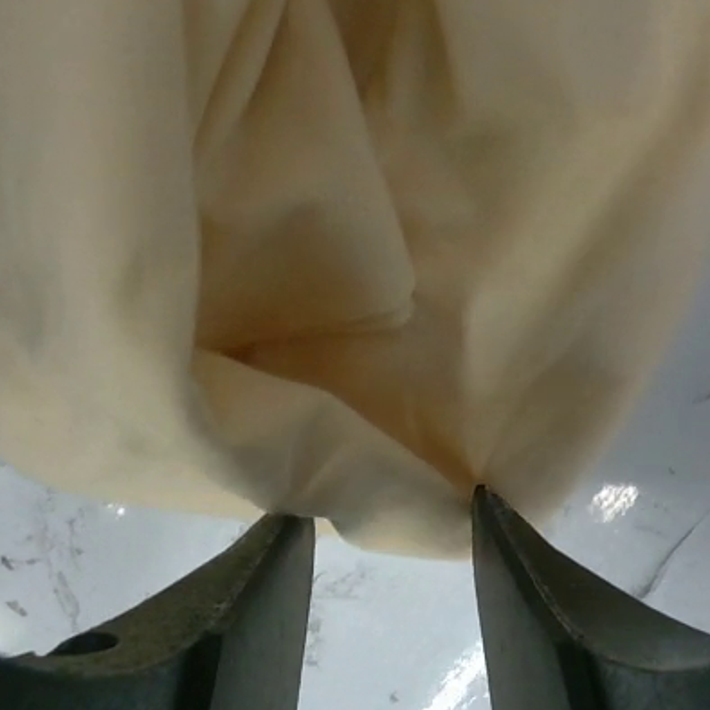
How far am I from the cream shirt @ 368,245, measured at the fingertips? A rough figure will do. 2 in.
